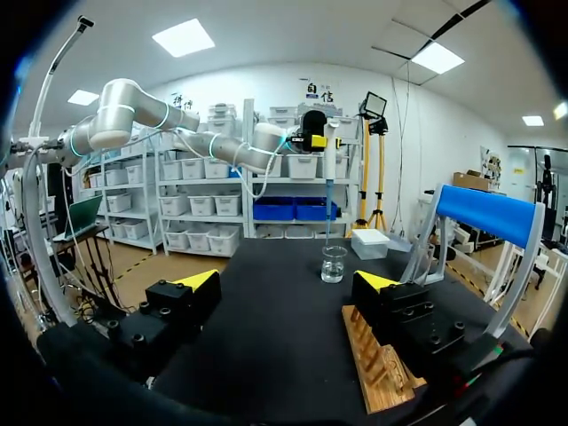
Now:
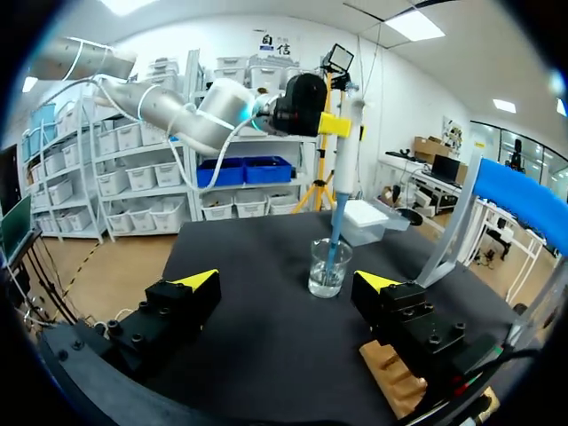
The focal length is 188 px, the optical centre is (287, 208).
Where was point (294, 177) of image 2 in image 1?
[339, 216]
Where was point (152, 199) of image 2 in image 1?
[209, 224]
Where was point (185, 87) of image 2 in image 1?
[244, 130]
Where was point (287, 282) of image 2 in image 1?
[309, 273]
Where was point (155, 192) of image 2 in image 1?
[213, 219]
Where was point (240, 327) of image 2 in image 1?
[274, 289]
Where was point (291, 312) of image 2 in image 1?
[306, 287]
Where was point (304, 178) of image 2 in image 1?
[349, 218]
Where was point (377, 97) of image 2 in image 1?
[415, 137]
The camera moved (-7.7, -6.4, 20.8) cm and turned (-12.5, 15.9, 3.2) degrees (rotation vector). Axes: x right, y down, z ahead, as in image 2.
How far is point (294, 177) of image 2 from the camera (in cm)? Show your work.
In image 1: (339, 216)
Lens distortion: small
Without the rotation = (339, 216) rotated by (12.5, -15.9, -3.2) degrees = (285, 173)
Parallax in x = 285 - 294 = -9 px, too small to triangulate
Estimated depth: about 185.3 cm
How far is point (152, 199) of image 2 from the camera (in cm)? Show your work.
In image 1: (209, 224)
Lens distortion: too large to triangulate
Estimated depth: about 171.7 cm
